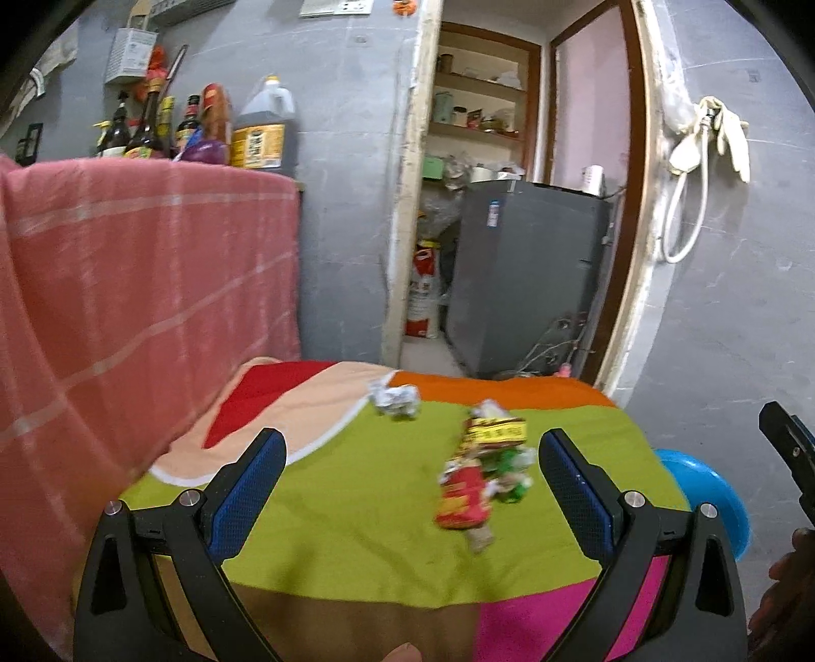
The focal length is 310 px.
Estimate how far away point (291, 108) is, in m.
0.477
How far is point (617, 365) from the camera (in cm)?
85.1
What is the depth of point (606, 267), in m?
1.033
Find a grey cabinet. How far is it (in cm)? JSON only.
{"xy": [524, 275], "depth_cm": 109.4}
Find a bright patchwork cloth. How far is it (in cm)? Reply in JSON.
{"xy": [356, 534], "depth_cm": 17.7}
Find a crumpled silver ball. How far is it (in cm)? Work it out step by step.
Location: (398, 400)
Edge pixels: (370, 398), (420, 403)
Apparent size = √((420 − 370)² + (403 − 398)²) = 50 px
Actual size ≈ 5.0 cm
Depth = focal length × actual size ÷ apparent size = 310 × 5.0 ÷ 50 = 31.0 cm
